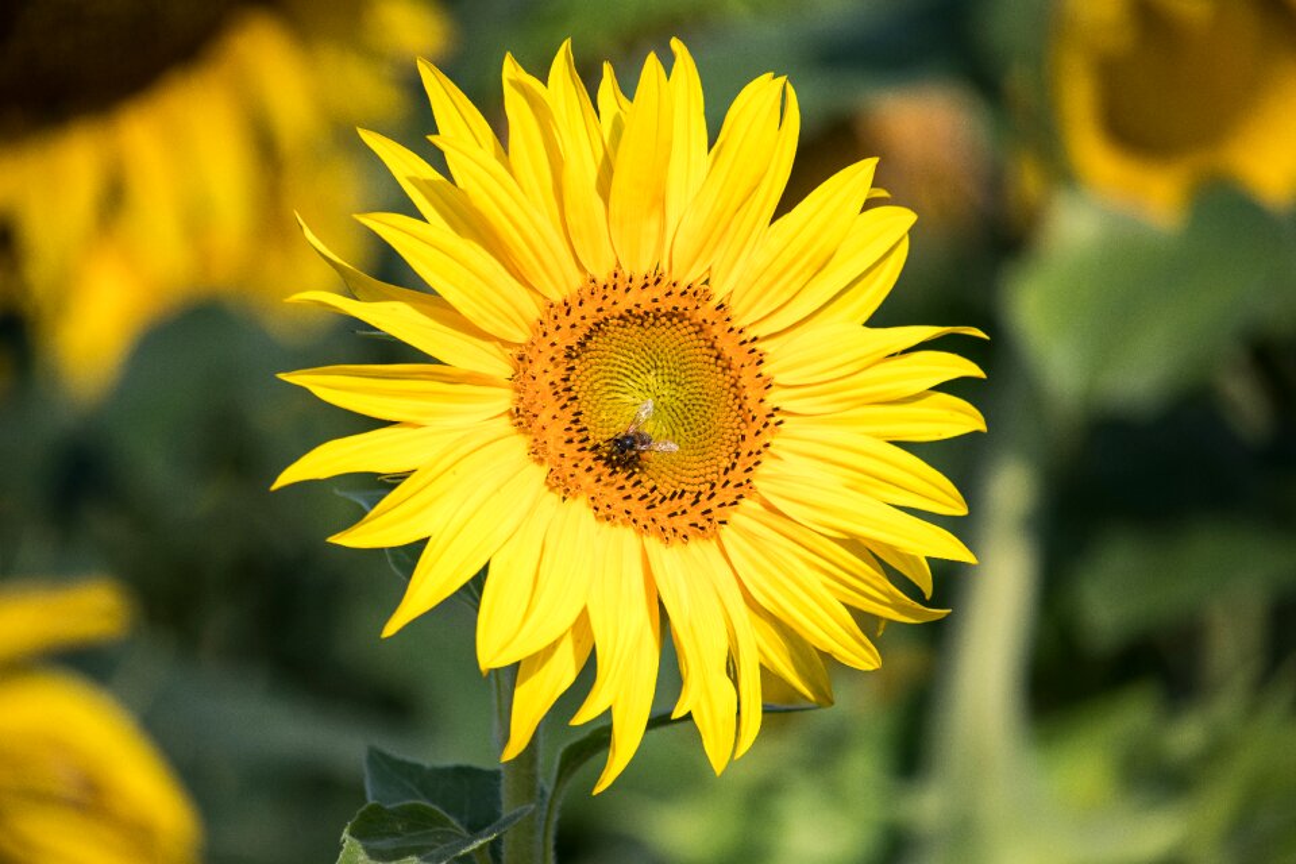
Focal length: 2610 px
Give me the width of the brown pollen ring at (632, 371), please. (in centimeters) about 6.0 centimeters
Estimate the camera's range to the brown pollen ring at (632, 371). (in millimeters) about 664 millimeters
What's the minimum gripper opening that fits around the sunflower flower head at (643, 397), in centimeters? about 16.5 centimeters
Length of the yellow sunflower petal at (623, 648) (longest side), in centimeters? about 5.8 centimeters
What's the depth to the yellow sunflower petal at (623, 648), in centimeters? about 58.2 centimeters
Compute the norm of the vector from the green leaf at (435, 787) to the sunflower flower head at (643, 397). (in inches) about 4.4 inches
